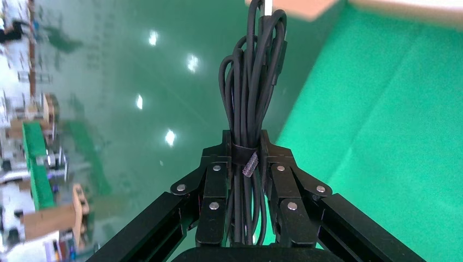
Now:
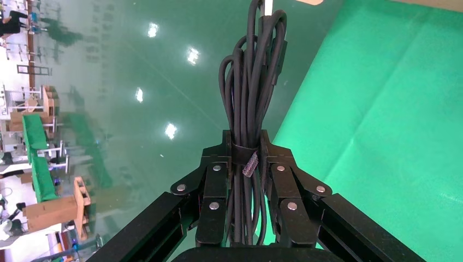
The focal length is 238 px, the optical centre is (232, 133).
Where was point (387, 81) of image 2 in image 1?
[384, 89]
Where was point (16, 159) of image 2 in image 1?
[15, 166]
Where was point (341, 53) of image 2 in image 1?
[338, 62]
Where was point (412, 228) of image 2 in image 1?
[411, 237]
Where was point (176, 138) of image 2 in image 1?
[176, 145]
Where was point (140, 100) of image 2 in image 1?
[140, 107]
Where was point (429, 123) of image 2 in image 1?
[426, 131]
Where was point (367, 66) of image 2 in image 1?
[364, 75]
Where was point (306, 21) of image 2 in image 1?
[303, 31]
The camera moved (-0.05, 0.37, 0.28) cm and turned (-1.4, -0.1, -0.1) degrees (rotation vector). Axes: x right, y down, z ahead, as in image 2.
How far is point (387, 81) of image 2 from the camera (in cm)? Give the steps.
In image 1: (384, 89)
Lens distortion: small
Without the rotation = (384, 89) rotated by (1.4, 0.1, 0.1) degrees = (385, 83)
Shift in x = 385 − 387 = -2 px, too small to triangulate
Depth ≈ 31.6 cm
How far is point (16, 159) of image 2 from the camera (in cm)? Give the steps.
In image 1: (15, 166)
Lens distortion: small
Without the rotation = (15, 166) rotated by (1.4, 0.1, 0.1) degrees = (16, 160)
Shift in y = 160 − 159 = 1 px, too small to triangulate
Depth ≈ 301.8 cm
